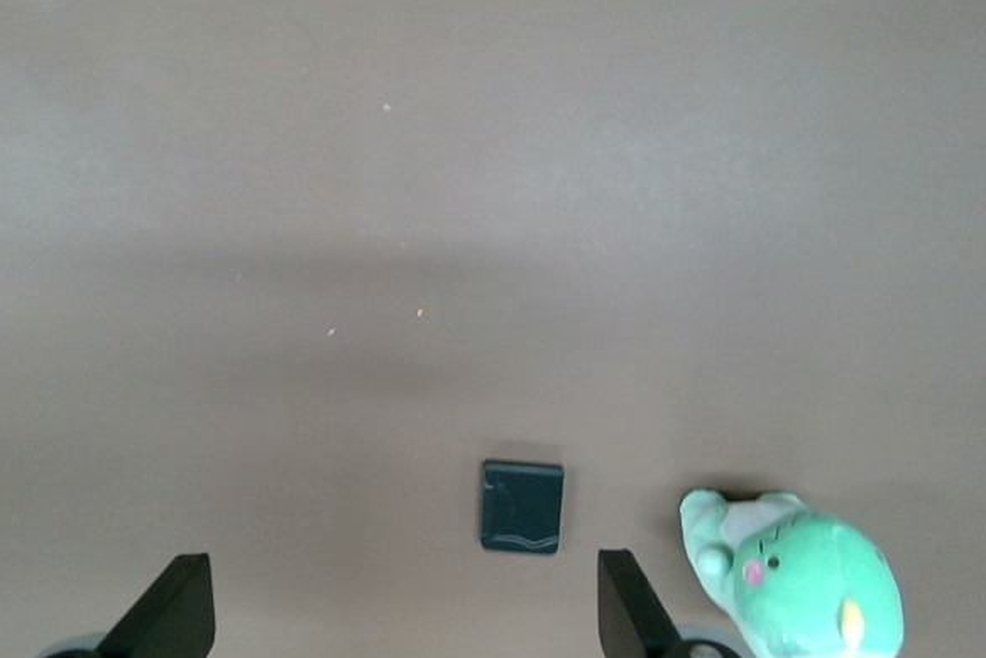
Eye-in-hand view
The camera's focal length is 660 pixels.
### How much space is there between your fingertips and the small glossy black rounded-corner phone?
approximately 45.0 centimetres

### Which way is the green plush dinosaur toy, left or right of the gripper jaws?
right

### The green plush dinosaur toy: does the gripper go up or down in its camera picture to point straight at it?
down

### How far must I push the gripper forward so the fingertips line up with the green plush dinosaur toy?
approximately 24.2 centimetres

